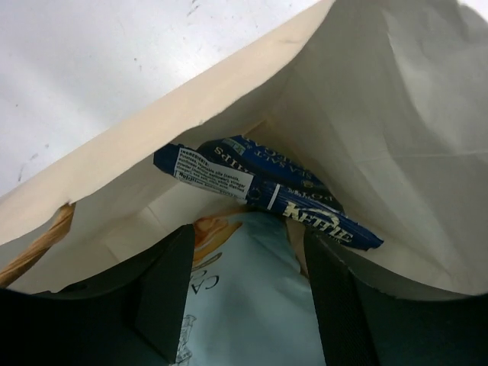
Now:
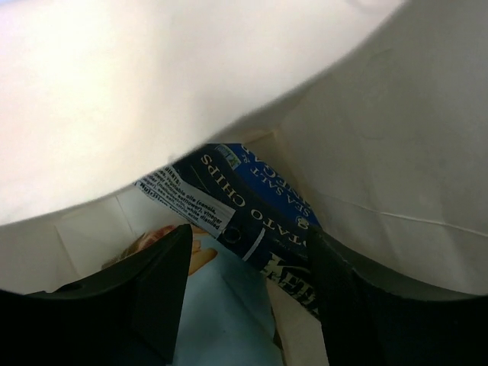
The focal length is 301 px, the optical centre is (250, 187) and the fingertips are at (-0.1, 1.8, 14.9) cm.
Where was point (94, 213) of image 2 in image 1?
[132, 226]
